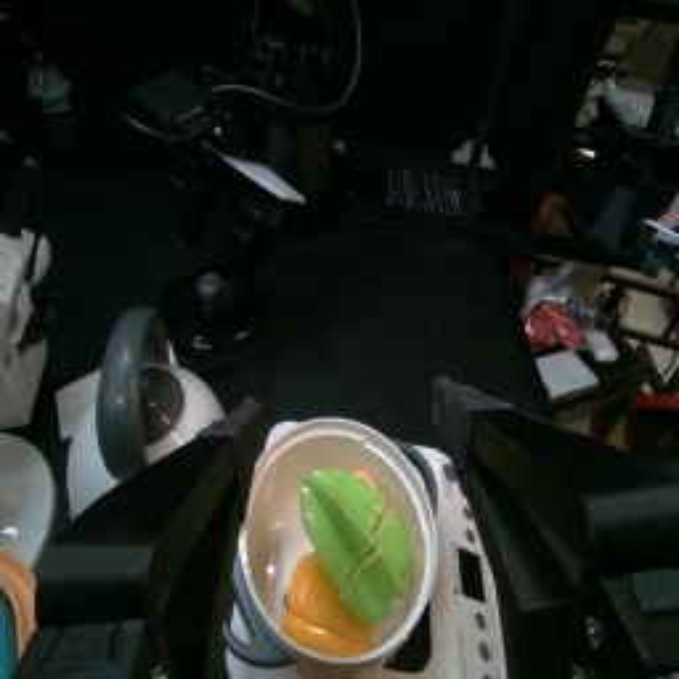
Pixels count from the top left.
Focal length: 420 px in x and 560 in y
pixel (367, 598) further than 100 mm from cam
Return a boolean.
true
